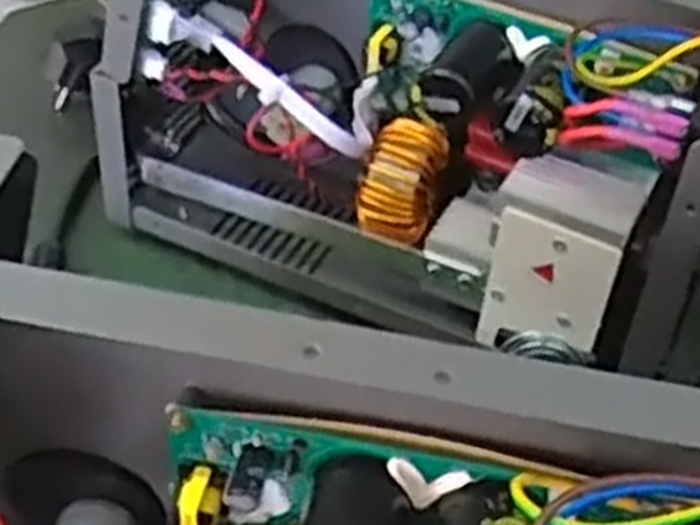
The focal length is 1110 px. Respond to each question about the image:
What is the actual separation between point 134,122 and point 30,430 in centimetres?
22.1

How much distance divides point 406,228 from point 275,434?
21.6 centimetres

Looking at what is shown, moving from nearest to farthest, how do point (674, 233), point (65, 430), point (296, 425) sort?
point (296, 425)
point (65, 430)
point (674, 233)

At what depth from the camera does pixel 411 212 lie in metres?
0.513

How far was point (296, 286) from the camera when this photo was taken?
543mm

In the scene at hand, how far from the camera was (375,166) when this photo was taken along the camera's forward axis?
512mm

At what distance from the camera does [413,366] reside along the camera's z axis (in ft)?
0.945

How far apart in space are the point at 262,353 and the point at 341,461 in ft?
0.151

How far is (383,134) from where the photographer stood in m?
0.513

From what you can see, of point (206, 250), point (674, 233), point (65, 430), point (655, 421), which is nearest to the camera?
point (655, 421)

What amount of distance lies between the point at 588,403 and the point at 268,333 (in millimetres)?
85

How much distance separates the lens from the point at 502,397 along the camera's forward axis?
0.286 metres

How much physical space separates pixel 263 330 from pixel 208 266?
27.3cm

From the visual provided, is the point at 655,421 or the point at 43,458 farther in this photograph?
the point at 43,458

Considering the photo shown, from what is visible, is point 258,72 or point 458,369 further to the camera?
point 258,72

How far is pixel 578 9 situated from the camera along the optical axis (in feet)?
1.659

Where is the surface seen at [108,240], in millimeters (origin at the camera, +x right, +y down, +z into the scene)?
(-123, -11, 575)

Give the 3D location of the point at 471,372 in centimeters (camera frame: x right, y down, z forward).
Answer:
(3.1, 2.9, 28.8)

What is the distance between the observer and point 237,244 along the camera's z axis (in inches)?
21.74

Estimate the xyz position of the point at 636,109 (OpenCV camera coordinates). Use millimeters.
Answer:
(108, -57, 413)

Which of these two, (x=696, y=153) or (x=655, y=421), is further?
(x=696, y=153)

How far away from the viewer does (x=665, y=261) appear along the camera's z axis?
43.0 centimetres

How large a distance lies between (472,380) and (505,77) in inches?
9.34
